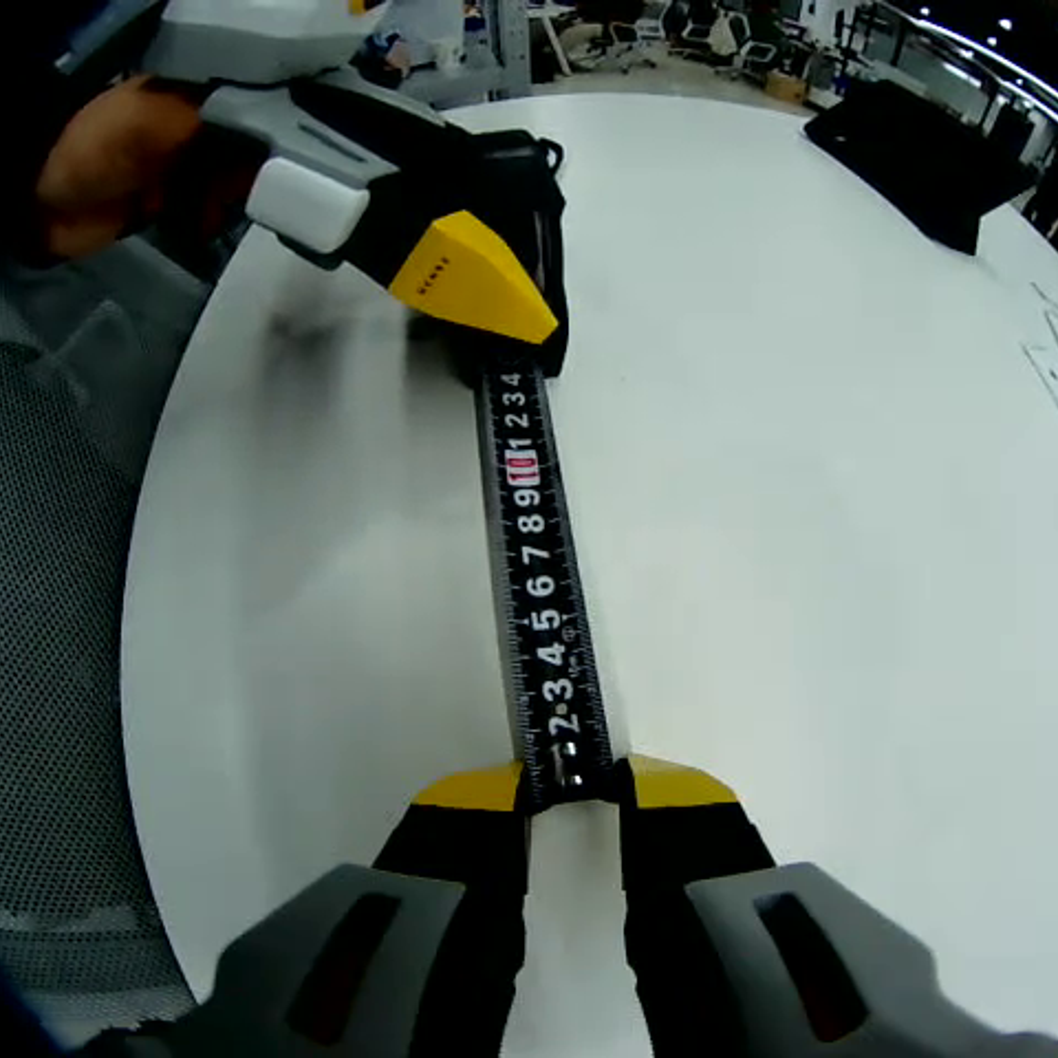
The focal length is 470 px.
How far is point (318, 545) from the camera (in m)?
0.15
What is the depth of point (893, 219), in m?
0.25
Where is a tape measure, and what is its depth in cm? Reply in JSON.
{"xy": [545, 633], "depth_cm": 12.1}
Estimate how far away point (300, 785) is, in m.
0.12
